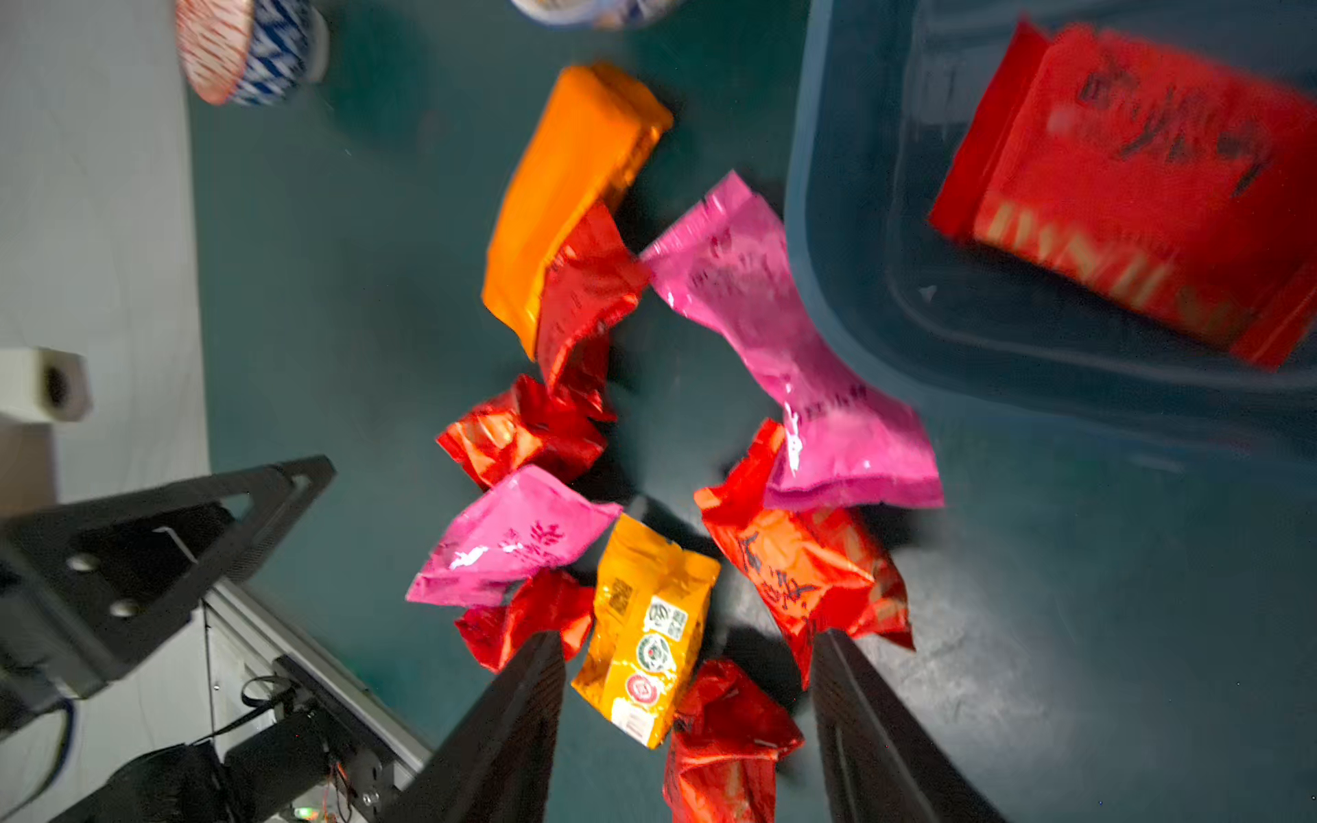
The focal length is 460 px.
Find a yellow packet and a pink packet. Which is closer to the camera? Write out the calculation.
Yellow packet: pixel (656, 581), depth ≈ 20.7 cm
Pink packet: pixel (857, 455), depth ≈ 14.8 cm
Compare the depths: 14.8 < 20.7
Closer to the camera: pink packet
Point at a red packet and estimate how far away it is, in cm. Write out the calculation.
Location: (738, 732)
Endpoints: (672, 736), (784, 757)
Apparent size = √((784 - 672)² + (757 - 736)²) = 114 px
True size ≈ 4.4 cm
Depth = focal length · true size / apparent size = 460 · 4.4 / 114 = 17.8 cm
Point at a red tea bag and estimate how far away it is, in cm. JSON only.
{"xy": [597, 281], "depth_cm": 19.5}
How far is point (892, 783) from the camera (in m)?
0.064
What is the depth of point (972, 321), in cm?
16.1
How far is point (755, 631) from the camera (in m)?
0.213
